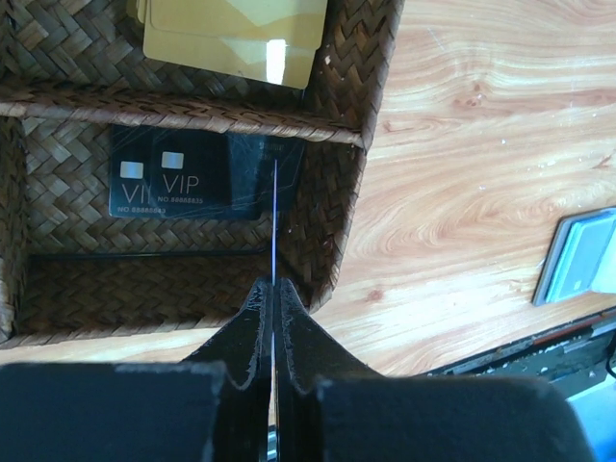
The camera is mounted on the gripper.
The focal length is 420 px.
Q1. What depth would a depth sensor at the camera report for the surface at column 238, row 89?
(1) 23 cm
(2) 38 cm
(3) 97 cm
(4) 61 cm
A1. (1) 23 cm

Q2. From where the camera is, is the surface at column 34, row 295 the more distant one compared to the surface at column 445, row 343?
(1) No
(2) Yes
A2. (1) No

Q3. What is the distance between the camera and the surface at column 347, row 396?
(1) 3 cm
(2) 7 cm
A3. (1) 3 cm

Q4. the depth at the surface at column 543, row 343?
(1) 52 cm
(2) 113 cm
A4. (1) 52 cm

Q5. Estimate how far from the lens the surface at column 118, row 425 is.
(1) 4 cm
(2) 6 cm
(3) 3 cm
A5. (3) 3 cm

